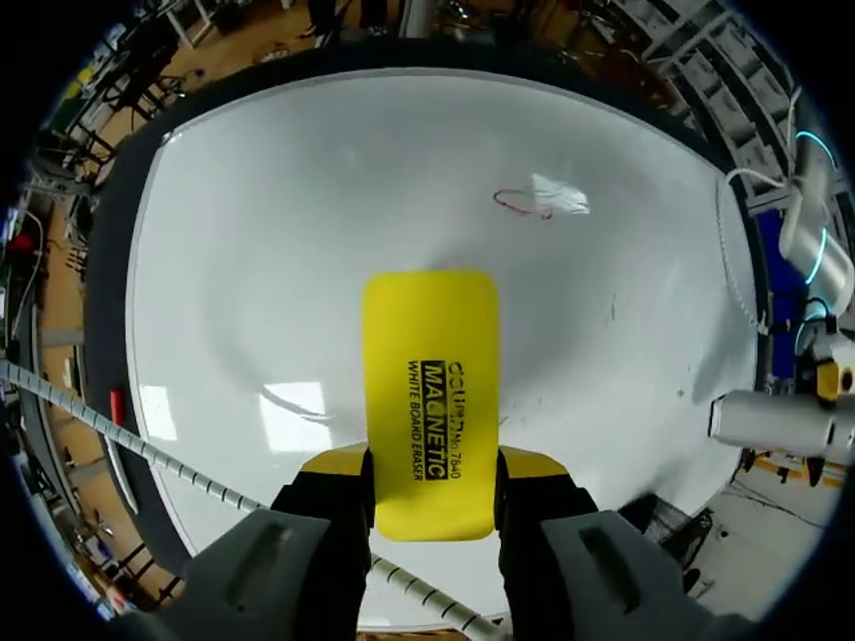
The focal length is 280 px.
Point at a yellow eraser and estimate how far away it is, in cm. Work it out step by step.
Pixel: (429, 321)
Opposite edges: (366, 405), (497, 405)
Apparent span = 497 - 366 = 131 px
Physical span: about 4.3 cm
Distance = focal length * physical span / apparent span = 280 * 4.3 / 131 = 9.2 cm
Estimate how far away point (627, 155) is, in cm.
20.5
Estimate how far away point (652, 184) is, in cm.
20.9
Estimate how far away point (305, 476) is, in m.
0.072
